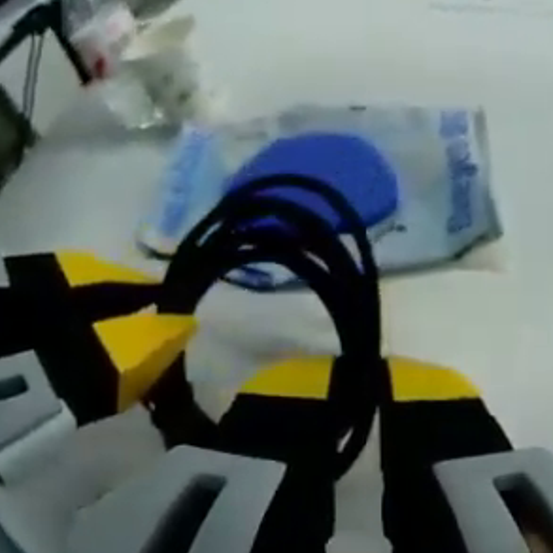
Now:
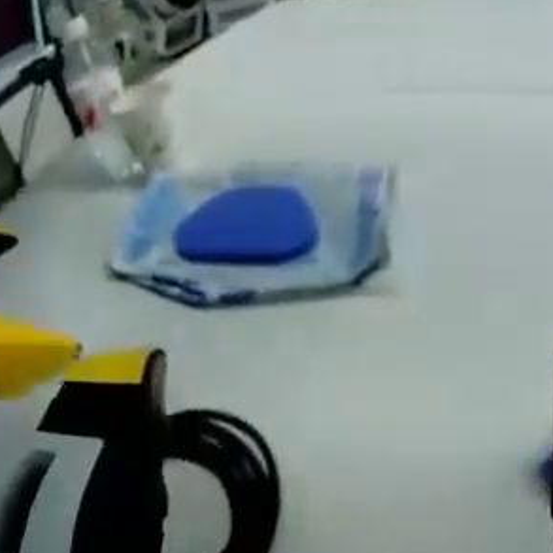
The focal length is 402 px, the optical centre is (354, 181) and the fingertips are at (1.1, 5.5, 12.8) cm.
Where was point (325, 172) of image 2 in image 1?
[395, 118]
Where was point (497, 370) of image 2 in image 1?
out of view
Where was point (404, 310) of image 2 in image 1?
[515, 286]
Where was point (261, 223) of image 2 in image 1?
[329, 184]
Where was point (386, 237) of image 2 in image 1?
[489, 200]
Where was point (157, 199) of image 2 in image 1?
[192, 156]
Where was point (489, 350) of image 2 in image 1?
out of view
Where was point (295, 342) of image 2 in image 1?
[402, 330]
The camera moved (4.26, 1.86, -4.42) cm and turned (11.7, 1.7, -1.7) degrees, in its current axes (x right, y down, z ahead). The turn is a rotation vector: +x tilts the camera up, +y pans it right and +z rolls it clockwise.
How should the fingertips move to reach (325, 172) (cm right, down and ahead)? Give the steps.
Match in image 1: (395, 118)
Lens distortion: small
Corrected for the turn = (395, 118) rotated by (-11.7, -1.7, 1.7) degrees = (383, 202)
Shift in x = 383 - 325 = 58 px
Pixels from centre = 383 - 354 = 29 px
Depth = (focal length × move right - pixels from centre × move ahead) / shift = (402 × 4.26 - 29 × (-4.42)) / 58 = (1712.52 - (-128.18)) / 58 = 1840.7 / 58 = 31.7 cm
Right of the camera = (x - centre x) × depth / focal length = (325 - 354) × 31.7 / 402 = -2.3 cm
Down from the camera = (y - centre y) × depth / focal length = (172 - 181) × 31.7 / 402 = -0.7 cm
From the fingertips = (right, down, depth) - fingertips = (-2.3, -0.7, 31.7) - (1.1, 5.5, 12.8) = (-3.4, -6.2, 18.9) cm
Would the fingertips close on that exact spot? no
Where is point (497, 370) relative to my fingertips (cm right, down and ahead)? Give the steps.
Match in image 1: out of view, so can't triangulate
Depth by eye ≈ 17.5 cm
Right of the camera ≈ 7.1 cm
Down from the camera ≈ 9.4 cm
From the fingertips = (right, down, depth) - fingertips = (7.1, 9.4, 17.5) - (1.1, 5.5, 12.8) = (6.0, 3.9, 4.7) cm
Would the fingertips close on that exact spot? no
